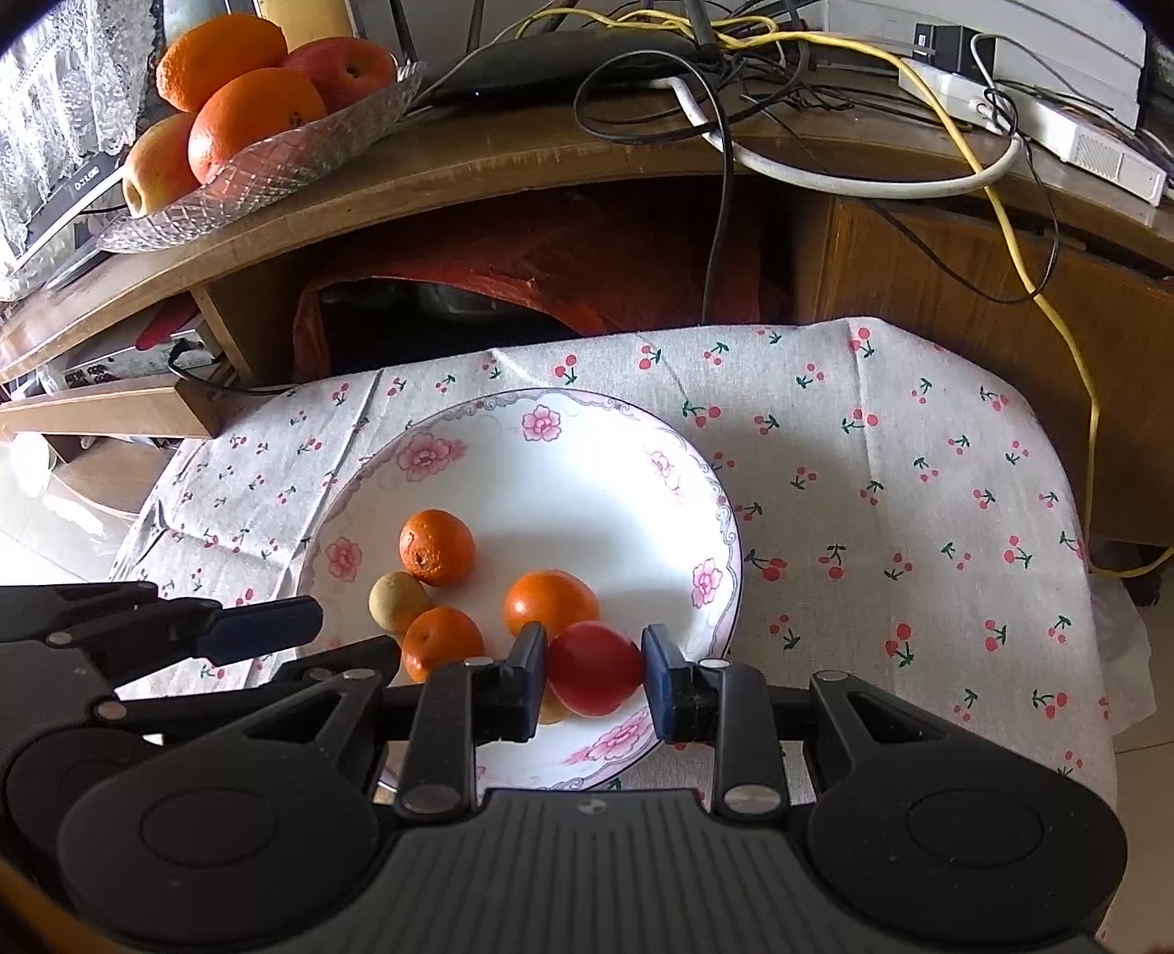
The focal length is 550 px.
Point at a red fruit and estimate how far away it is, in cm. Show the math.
Pixel: (594, 668)
Endpoints: (562, 632), (623, 703)
Span in the image = sqrt((623 - 562)^2 + (703 - 632)^2) = 94 px
Physical span ≈ 2.4 cm
Depth = focal length * physical span / span in the image = 550 * 2.4 / 94 = 14.0 cm
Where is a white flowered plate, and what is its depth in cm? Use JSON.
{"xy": [558, 499], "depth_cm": 24.9}
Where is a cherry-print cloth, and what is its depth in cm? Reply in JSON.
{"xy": [881, 514], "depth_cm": 22.2}
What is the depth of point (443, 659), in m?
0.193
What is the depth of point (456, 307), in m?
0.379
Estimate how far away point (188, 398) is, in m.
0.314
